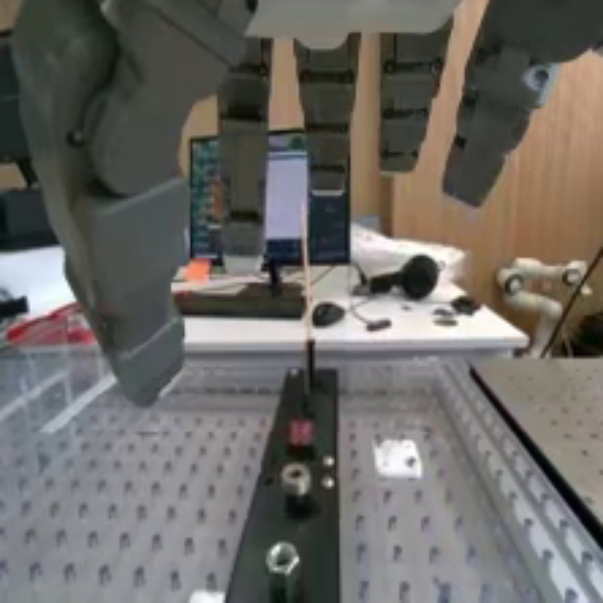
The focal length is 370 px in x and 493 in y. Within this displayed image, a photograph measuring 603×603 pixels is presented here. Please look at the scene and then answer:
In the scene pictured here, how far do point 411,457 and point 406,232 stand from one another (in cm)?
250.8

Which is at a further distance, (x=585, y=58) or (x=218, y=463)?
(x=585, y=58)

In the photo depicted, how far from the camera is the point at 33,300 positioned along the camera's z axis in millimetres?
1190

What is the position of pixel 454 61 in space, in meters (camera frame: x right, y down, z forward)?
(1.062, -1.254, 2.543)

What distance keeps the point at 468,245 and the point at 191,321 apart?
228.6 centimetres

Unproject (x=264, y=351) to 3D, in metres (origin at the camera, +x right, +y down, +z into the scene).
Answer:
(-0.085, 0.088, 0.865)

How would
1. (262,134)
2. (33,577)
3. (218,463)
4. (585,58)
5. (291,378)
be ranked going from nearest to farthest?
1. (262,134)
2. (33,577)
3. (218,463)
4. (291,378)
5. (585,58)

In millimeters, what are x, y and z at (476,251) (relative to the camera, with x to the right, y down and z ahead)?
(1283, -277, 2702)

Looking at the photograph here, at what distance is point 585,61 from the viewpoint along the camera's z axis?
259.6 cm

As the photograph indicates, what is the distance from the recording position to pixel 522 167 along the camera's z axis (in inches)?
105.68

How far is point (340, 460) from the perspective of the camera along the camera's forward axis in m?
0.35

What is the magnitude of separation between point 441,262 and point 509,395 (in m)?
0.80

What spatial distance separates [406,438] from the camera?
37.2 cm

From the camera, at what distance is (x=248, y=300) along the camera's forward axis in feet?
3.76

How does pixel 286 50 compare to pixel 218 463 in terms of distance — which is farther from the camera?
pixel 286 50

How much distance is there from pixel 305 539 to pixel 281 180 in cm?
103.4

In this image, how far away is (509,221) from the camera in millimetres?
2693

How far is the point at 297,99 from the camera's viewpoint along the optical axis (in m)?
2.82

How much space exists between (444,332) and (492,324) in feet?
0.47

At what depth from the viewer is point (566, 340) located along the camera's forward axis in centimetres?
284.3

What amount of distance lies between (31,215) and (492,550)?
1.45 metres

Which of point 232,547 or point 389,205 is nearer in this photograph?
point 232,547

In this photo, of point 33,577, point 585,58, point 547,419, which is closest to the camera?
point 33,577
